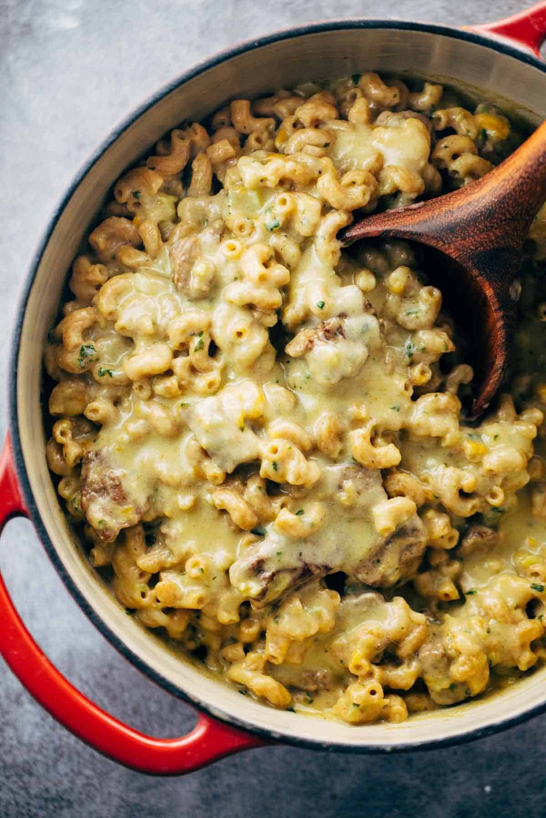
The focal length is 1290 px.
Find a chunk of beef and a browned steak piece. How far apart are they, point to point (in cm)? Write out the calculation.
Chunk of beef: pixel (276, 568), depth ≈ 49.8 cm
Browned steak piece: pixel (106, 497), depth ≈ 51.1 cm
Offset in the image plane ≈ 7.2 cm
Depth offset = 51.1 − 49.8 = 1.3 cm
Distance = √(offset in the image plane² + depth offset²) = √(7.2² + 1.3²) = 7.3 cm
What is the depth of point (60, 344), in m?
0.525
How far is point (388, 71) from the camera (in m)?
0.531
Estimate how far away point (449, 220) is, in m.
0.501
